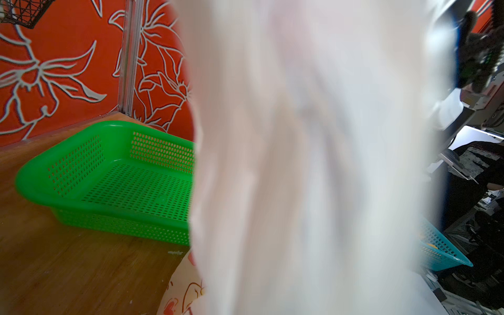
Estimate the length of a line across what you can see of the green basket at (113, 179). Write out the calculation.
Real size ≈ 24.3 cm
Edge pixels: (99, 230), (118, 121)
Size in pixels = sqrt((118 - 99)^2 + (230 - 121)^2) = 111 px
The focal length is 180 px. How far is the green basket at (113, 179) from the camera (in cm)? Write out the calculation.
Distance = focal length * real size / size in pixels = 180 * 24.3 / 111 = 39.4 cm
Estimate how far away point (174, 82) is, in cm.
65.5
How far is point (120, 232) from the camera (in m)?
0.323
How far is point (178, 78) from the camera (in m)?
0.648
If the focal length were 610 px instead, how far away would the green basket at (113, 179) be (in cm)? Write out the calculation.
Distance = focal length * real size / size in pixels = 610 * 24.3 / 111 = 133.5 cm
